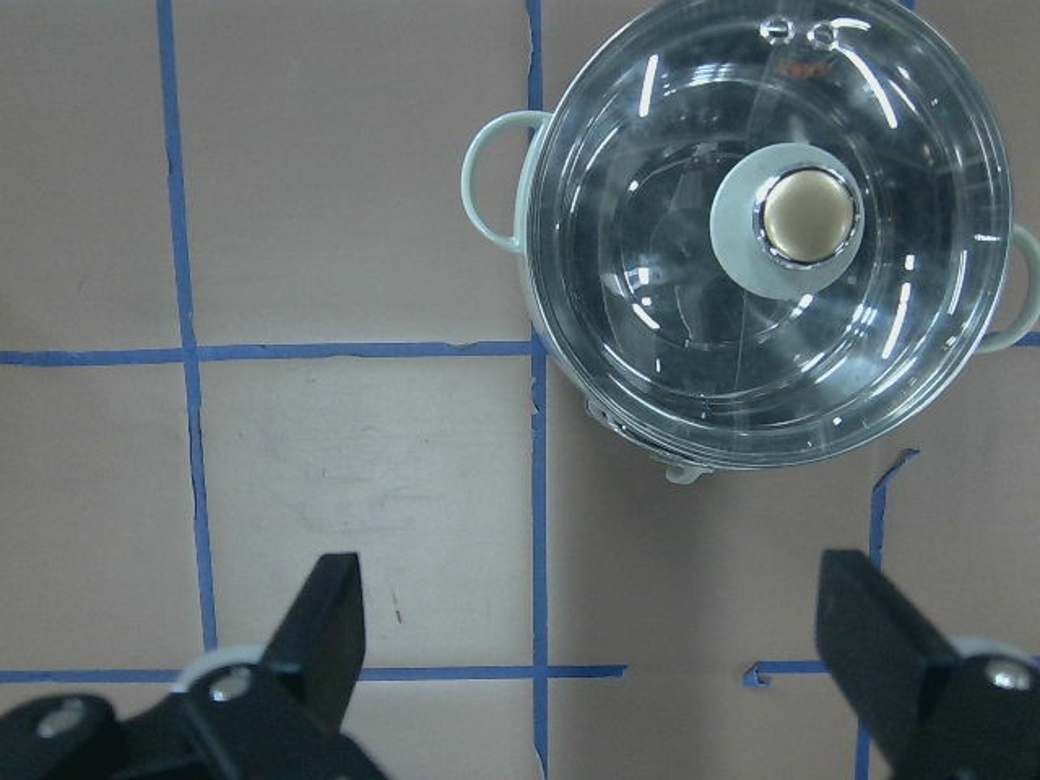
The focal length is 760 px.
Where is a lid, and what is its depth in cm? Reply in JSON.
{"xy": [771, 210], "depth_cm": 31.6}
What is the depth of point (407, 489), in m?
0.534
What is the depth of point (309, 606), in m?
0.121
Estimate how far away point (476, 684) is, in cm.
55.4
